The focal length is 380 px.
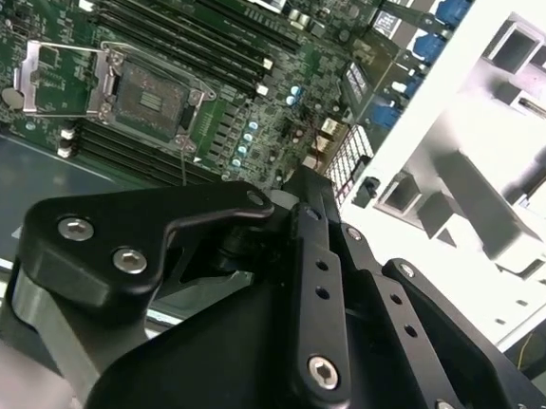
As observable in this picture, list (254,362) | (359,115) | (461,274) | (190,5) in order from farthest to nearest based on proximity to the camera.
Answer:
(461,274)
(190,5)
(359,115)
(254,362)

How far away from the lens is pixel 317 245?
3.97 inches

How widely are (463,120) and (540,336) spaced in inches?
71.57

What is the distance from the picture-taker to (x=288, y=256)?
0.319ft

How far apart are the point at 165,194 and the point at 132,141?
294 millimetres

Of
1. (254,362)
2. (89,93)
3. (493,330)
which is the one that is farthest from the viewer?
(493,330)

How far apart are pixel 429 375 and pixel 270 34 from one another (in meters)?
0.29

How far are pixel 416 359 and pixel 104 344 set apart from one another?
0.192 feet

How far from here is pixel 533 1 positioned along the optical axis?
292 mm

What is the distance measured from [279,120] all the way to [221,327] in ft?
0.95

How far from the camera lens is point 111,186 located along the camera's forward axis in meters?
0.37

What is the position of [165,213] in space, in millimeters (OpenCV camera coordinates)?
(-25, 2, 88)

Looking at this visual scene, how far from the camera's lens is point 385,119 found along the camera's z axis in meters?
0.21

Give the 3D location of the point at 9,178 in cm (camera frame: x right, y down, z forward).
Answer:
(-22.4, -2.2, 32.2)

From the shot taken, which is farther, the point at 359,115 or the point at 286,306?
the point at 359,115

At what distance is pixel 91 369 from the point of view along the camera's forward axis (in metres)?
0.06

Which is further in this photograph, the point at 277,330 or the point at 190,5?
the point at 190,5

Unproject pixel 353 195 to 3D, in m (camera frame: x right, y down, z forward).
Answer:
(0.045, -0.005, 0.209)

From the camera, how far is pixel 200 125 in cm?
35.1

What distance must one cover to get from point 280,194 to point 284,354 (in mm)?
76

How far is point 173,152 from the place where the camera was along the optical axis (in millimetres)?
367

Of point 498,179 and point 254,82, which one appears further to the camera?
point 498,179

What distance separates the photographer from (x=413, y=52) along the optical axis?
0.661ft
